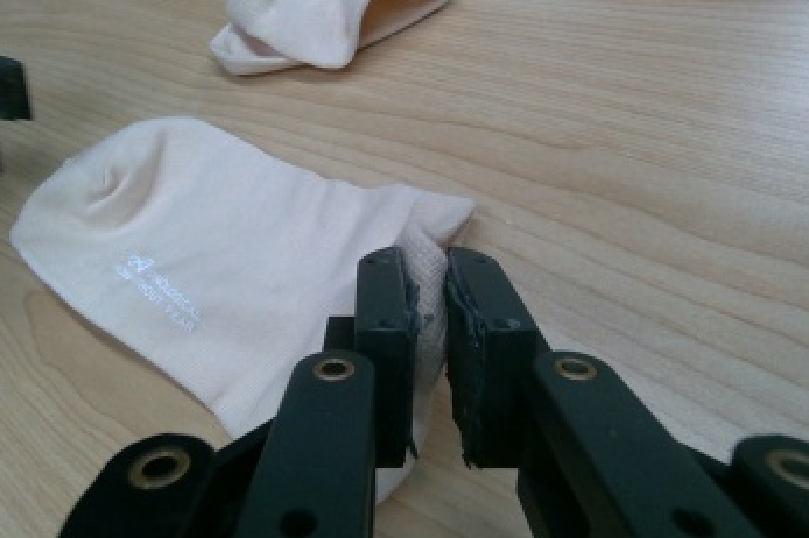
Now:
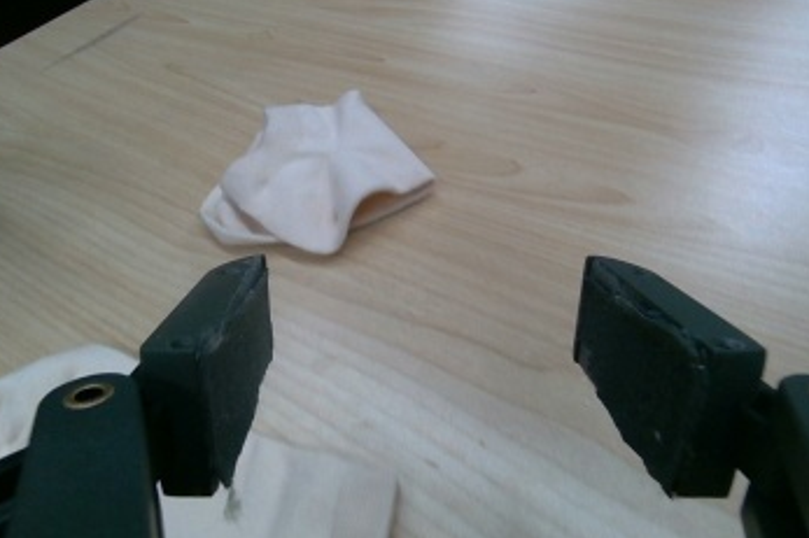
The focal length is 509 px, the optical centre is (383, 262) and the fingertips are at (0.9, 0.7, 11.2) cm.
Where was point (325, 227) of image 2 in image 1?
[336, 40]
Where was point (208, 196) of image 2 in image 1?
[218, 34]
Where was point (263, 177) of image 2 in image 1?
out of view
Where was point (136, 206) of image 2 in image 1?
[150, 58]
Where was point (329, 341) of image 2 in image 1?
[344, 148]
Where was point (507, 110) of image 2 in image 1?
out of view
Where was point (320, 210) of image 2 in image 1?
[331, 25]
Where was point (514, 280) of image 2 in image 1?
[545, 69]
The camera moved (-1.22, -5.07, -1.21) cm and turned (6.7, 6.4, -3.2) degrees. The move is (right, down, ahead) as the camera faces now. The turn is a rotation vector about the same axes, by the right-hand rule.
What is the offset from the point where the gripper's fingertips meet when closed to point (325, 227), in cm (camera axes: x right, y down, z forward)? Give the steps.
Same point in image 1: (336, 40)
Lens distortion: small
Corrected for the turn = (336, 40) rotated by (-6.7, -6.4, 3.2) degrees = (292, 101)
Disparity in y = 101 - 227 = -126 px
Pixels from centre = 101 - 262 = -161 px
Depth = (focal length * move down - pixels from centre * move ahead) / disparity = (509 * (-5.07) - (-161) * (-1.21)) / (-126) = (-2580.63 - 194.81) / (-126) = -2775.44 / (-126) = 22.0 cm
Right of the camera = (x - centre x) * depth / focal length = (325 - 383) * 22.0 / 509 = -2.5 cm
Down from the camera = (y - centre y) * depth / focal length = (227 - 262) * 22.0 / 509 = -1.5 cm
Offset = (right, down, depth) - fingertips = (-2.5, -1.5, 22.0) - (0.9, 0.7, 11.2) = (-3.4, -2.2, 10.8) cm
If I closed now, would that point be between the fingertips? no
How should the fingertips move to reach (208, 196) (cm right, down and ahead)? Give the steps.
Same point in image 1: (218, 34)
Lens distortion: small
Corrected for the turn = (218, 34) rotated by (-6.7, -6.4, 3.2) degrees = (173, 84)
Disparity in y = 84 - 196 = -112 px
Pixels from centre = 84 - 262 = -178 px
Depth = (focal length * move down - pixels from centre * move ahead) / disparity = (509 * (-5.07) - (-178) * (-1.21)) / (-112) = (-2580.63 - 215.38) / (-112) = -2796.01 / (-112) = 25.0 cm
Right of the camera = (x - centre x) * depth / focal length = (208 - 383) * 25.0 / 509 = -8.6 cm
Down from the camera = (y - centre y) * depth / focal length = (196 - 262) * 25.0 / 509 = -3.2 cm
Offset = (right, down, depth) - fingertips = (-8.6, -3.2, 25.0) - (0.9, 0.7, 11.2) = (-9.5, -3.9, 13.8) cm
If I closed now, would that point be between the fingertips? no
